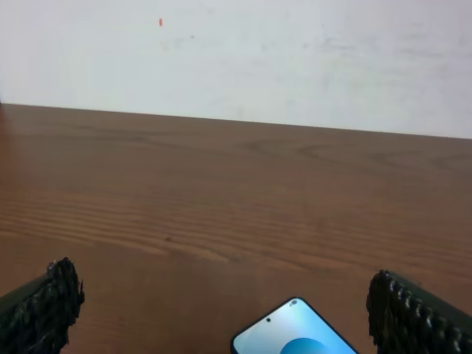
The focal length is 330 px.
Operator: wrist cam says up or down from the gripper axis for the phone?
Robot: down
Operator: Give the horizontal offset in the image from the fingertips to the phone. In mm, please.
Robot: right by 51
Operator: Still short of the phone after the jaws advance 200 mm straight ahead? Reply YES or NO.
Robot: NO
